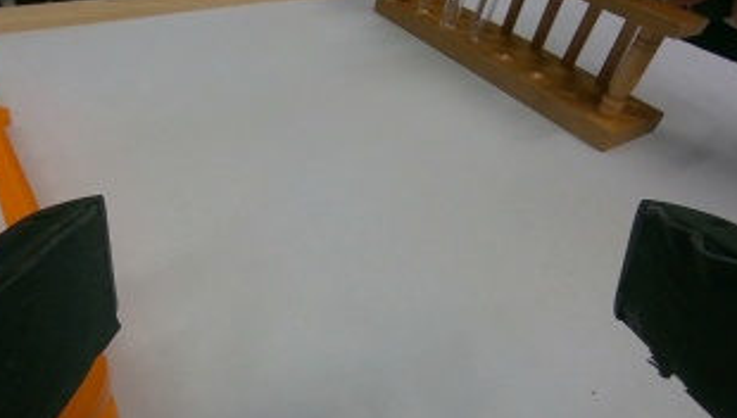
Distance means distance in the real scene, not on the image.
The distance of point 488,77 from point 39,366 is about 377 mm.
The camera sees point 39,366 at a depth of 62 mm.
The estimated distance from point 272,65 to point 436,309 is 218 mm.
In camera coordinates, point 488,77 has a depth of 395 mm.
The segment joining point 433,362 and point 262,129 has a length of 165 mm.
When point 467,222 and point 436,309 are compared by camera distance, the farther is point 467,222.
